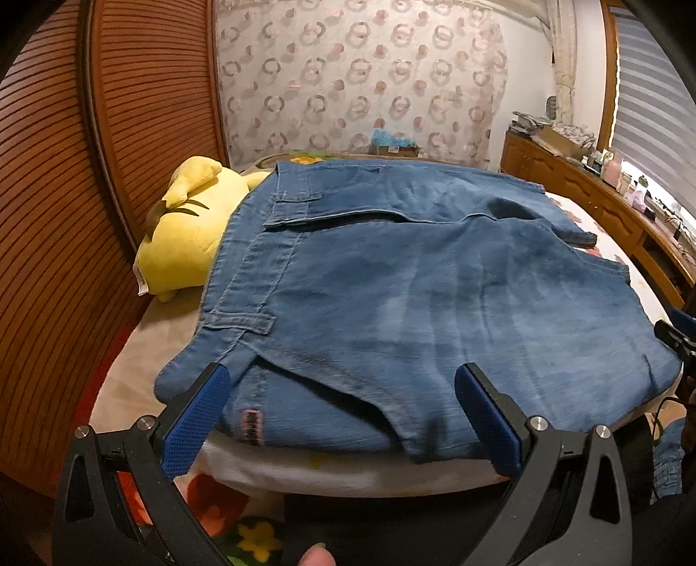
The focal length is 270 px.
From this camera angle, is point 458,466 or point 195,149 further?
point 195,149

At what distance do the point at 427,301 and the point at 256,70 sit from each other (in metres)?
2.138

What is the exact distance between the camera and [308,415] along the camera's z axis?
13.1 cm

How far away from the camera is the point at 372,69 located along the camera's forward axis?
1.440 m

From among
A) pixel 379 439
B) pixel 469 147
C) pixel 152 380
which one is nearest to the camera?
pixel 379 439

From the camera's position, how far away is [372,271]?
0.205 meters

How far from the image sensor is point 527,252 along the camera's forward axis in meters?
0.220

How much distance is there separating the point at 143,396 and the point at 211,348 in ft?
1.146

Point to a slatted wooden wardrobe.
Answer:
(109, 153)

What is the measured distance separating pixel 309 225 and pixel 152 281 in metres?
0.372

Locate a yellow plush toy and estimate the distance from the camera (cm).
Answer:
(185, 227), 41.3 cm

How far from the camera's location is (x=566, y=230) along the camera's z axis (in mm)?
285

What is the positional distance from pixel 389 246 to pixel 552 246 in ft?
0.650

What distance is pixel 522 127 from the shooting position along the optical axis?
1474 mm

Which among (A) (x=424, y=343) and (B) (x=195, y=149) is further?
(B) (x=195, y=149)

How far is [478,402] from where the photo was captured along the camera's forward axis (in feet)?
0.267

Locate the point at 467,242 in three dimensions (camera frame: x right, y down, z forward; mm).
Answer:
(114, -45, 221)

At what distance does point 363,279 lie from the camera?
0.202m

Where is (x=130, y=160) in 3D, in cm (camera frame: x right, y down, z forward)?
(-54.4, -33.9, 47.4)
